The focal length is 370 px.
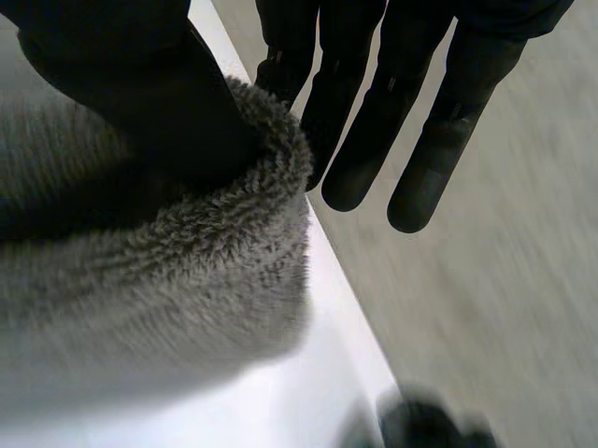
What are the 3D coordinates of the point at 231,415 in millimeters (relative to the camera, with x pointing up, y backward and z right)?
(-137, -256, -45)

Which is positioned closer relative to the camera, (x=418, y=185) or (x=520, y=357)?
(x=418, y=185)

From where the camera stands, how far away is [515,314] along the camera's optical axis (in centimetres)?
58.7

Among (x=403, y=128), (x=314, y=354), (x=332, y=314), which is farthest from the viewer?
(x=403, y=128)

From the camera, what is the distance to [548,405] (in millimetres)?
574

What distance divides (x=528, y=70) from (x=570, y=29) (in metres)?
0.075

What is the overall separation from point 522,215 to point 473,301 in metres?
0.159

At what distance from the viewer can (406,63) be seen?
0.394 ft

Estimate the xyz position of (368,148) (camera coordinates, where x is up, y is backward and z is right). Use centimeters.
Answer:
(2.6, -13.2, 2.6)

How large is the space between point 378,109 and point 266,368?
0.842 ft

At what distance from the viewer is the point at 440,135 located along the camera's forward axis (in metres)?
0.116

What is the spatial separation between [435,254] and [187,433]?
1.692 feet

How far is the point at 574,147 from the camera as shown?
21.71 inches

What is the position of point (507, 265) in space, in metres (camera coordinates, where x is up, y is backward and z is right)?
(-0.072, -0.589, 0.341)

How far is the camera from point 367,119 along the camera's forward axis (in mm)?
131

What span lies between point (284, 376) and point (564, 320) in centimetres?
48.3

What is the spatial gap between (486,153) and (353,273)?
0.302 meters

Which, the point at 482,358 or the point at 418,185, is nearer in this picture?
the point at 418,185

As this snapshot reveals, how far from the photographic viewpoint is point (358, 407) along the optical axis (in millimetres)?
434

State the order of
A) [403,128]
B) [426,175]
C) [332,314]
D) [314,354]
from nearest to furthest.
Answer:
[426,175] → [314,354] → [332,314] → [403,128]

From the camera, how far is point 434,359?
0.634 metres

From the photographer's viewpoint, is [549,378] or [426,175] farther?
[549,378]

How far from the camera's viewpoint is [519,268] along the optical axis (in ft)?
1.912
